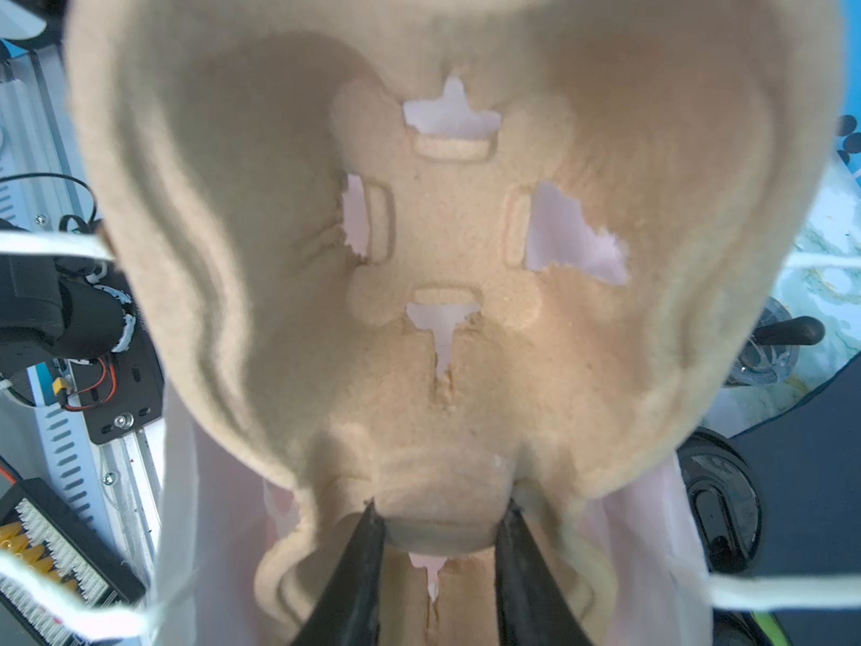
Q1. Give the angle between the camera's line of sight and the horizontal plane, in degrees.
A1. 82

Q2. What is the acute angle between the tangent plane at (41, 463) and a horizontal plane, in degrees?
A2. 0

